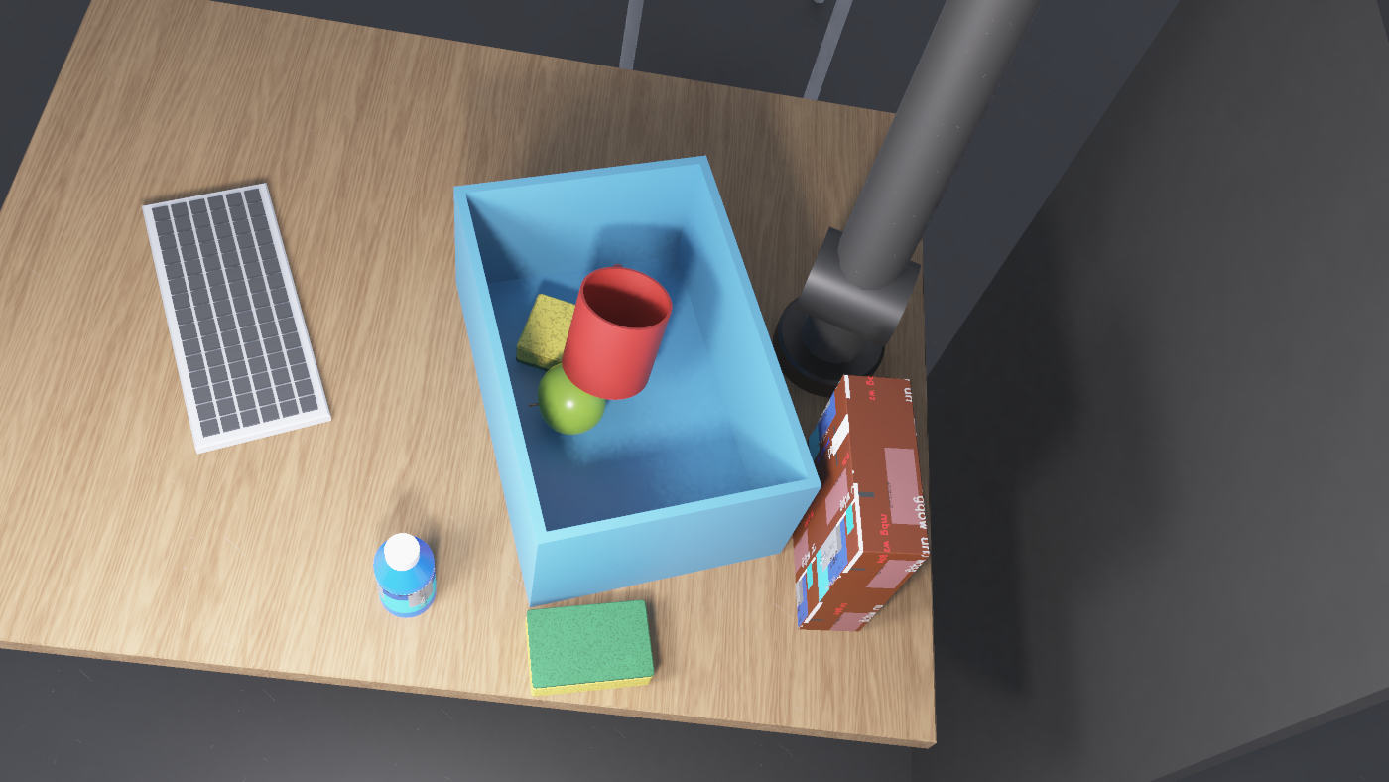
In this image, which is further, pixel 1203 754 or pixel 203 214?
pixel 203 214

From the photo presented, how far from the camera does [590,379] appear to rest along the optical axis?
118.7 centimetres

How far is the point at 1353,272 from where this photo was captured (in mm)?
1003

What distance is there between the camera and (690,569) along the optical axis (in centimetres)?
120.5

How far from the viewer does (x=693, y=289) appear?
4.431 feet

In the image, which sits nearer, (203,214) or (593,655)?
(593,655)

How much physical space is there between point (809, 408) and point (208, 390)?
62.1cm

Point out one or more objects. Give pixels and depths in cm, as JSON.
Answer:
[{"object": "bottle", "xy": [405, 576], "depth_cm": 107.5}, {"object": "box", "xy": [860, 506], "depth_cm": 103.6}]

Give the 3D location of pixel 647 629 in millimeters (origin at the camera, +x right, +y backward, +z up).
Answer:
(-44, -1145, -225)

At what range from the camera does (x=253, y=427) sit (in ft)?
3.941

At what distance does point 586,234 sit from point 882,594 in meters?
0.495

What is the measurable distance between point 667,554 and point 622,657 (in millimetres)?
104

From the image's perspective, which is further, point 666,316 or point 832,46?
point 832,46

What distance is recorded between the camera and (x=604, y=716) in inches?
75.01

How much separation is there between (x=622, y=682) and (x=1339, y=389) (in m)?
0.671

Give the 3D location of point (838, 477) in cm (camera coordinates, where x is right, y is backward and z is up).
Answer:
(13.0, -109.1, -7.8)

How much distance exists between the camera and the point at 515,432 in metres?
1.072

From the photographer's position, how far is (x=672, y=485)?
49.42 inches
